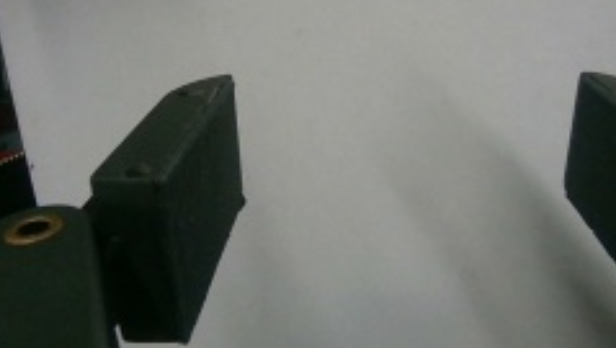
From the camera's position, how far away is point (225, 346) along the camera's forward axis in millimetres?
145

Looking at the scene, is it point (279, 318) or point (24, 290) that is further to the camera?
point (279, 318)

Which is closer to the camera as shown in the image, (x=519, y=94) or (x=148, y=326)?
(x=148, y=326)

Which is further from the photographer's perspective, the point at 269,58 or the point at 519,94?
the point at 269,58

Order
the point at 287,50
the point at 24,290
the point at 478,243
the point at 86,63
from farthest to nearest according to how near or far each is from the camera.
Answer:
the point at 86,63 → the point at 287,50 → the point at 478,243 → the point at 24,290

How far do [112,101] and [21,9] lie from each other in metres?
0.093

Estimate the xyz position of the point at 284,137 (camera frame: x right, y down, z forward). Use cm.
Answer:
(-0.6, -1.1, 16.4)

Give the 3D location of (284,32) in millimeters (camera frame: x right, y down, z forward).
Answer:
(-7, -46, 182)

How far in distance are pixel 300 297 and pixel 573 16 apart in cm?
10.2

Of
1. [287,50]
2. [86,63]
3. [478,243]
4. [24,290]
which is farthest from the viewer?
[86,63]

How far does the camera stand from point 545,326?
114mm

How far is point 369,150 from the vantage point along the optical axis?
150mm

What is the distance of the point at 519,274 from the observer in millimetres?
121

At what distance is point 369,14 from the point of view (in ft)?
0.558

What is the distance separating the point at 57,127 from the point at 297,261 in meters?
0.115

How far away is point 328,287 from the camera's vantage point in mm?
139

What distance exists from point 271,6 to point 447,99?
0.076 m

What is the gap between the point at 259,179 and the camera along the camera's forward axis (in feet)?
0.530

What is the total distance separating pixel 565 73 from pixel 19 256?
0.124 metres

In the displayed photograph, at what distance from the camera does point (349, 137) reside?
15.5 cm

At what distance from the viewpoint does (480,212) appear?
0.130m

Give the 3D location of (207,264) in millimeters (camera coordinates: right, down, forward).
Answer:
(-14, 13, 85)
